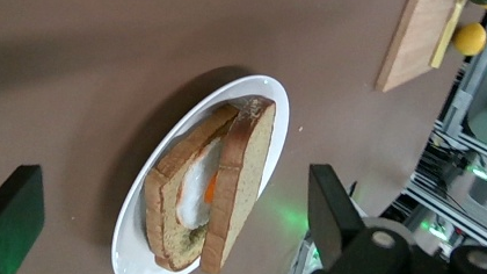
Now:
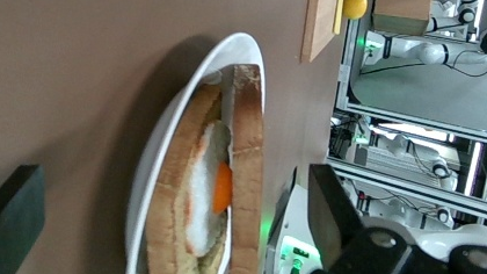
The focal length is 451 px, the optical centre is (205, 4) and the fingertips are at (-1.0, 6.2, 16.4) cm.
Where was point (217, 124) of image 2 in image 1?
[222, 139]
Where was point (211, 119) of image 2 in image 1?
[220, 133]
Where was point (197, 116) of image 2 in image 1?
[209, 129]
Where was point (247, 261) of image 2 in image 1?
[216, 245]
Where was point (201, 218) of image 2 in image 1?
[191, 203]
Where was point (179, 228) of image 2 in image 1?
[168, 204]
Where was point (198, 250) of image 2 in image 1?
[187, 224]
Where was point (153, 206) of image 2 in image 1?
[148, 185]
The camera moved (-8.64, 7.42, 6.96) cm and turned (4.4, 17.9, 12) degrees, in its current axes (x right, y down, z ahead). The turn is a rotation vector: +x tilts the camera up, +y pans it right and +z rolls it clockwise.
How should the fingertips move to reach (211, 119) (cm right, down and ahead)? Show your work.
Match in image 1: (220, 133)
Lens distortion: small
Corrected for the turn = (220, 133) rotated by (-4.4, -17.9, -12) degrees = (108, 185)
Parallax in x = 108 - 211 = -103 px
Pixels from centre = 108 - 205 = -97 px
Depth = (focal length * move right - pixels from centre * move ahead) / parallax = (451 * (-8.64) - (-97) * 6.96) / (-103) = (-3896.64 - (-675.12)) / (-103) = -3221.52 / (-103) = 31.3 cm
Right of the camera = (x - centre x) * depth / focal length = (211 - 205) * 31.3 / 451 = 0.4 cm
Down from the camera = (y - centre y) * depth / focal length = (119 - 4) * 31.3 / 451 = 8.0 cm
Offset = (right, down, depth) - fingertips = (0.4, 8.0, 31.3) - (-1.0, 6.2, 16.4) = (1.4, 1.8, 14.9) cm
Would closing now pinch that exact spot? no
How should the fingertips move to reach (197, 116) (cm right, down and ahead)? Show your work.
Match in image 1: (209, 129)
Lens distortion: small
Corrected for the turn = (209, 129) rotated by (-4.4, -17.9, -12) degrees = (95, 184)
Parallax in x = 95 - 197 = -102 px
Pixels from centre = 95 - 205 = -110 px
Depth = (focal length * move right - pixels from centre * move ahead) / parallax = (451 * (-8.64) - (-110) * 6.96) / (-102) = (-3896.64 - (-765.6)) / (-102) = -3131.04 / (-102) = 30.7 cm
Right of the camera = (x - centre x) * depth / focal length = (197 - 205) * 30.7 / 451 = -0.5 cm
Down from the camera = (y - centre y) * depth / focal length = (116 - 4) * 30.7 / 451 = 7.6 cm
Offset = (right, down, depth) - fingertips = (-0.5, 7.6, 30.7) - (-1.0, 6.2, 16.4) = (0.5, 1.4, 14.3) cm
Would closing now pinch that exact spot? no
